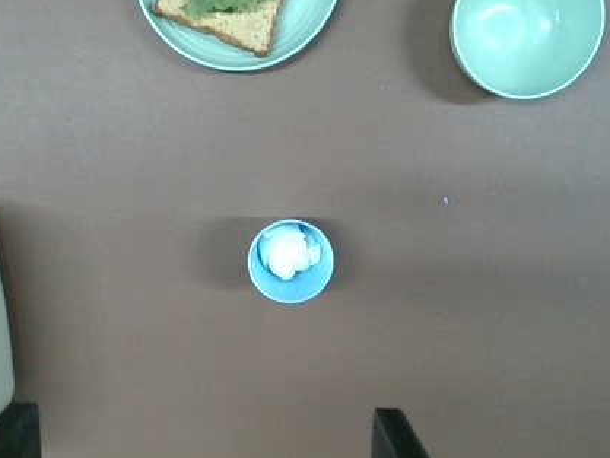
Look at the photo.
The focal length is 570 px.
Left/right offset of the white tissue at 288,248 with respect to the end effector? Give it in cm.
Right 5.4 cm.
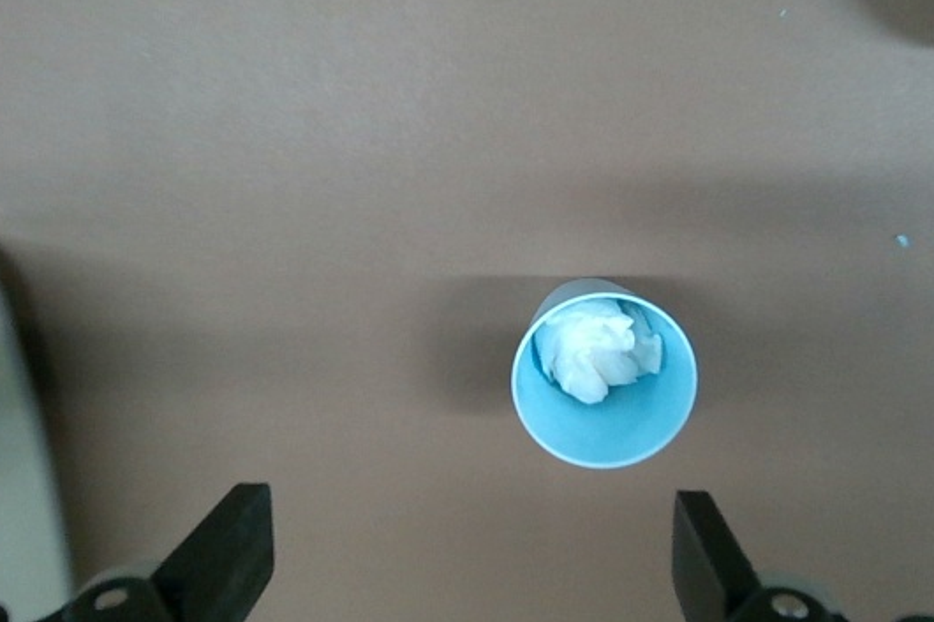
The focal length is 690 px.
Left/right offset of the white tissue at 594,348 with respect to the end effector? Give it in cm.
Right 4.7 cm.
